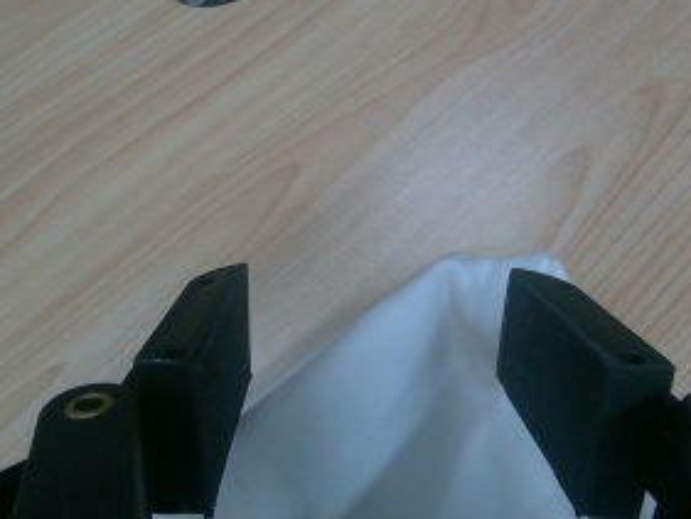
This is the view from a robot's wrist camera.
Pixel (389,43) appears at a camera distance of 0.197 metres.
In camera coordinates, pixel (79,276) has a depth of 0.172 metres.
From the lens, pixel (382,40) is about 0.198 metres away.
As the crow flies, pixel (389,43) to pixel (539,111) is 0.060 metres.
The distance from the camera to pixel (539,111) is 0.178 metres.
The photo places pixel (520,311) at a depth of 0.097 metres.
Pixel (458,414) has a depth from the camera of 0.139 metres.
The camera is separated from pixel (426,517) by 0.132 metres.
